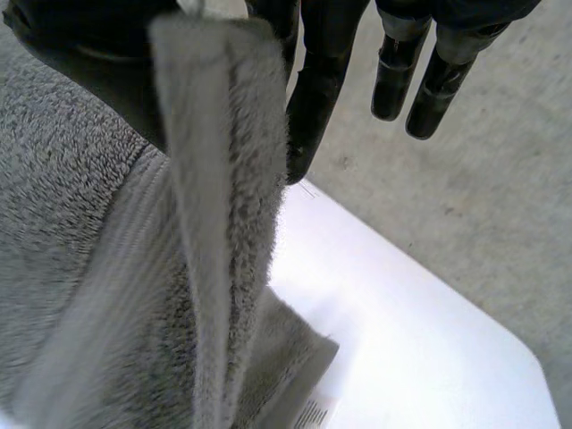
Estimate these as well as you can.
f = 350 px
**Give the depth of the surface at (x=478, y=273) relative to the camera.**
It's 592 mm away.

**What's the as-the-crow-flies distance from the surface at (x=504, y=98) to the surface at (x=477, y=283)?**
~301 mm

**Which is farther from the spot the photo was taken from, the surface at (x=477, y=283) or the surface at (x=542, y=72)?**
Probably the surface at (x=477, y=283).

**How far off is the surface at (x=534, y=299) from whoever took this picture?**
Its depth is about 551 mm.

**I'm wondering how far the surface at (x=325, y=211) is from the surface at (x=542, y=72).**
I'd say 374 mm.

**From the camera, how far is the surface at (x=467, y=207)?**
That's 590 mm.

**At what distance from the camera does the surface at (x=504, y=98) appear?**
Estimated at 539 mm.

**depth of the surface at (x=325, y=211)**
525 mm, roughly.

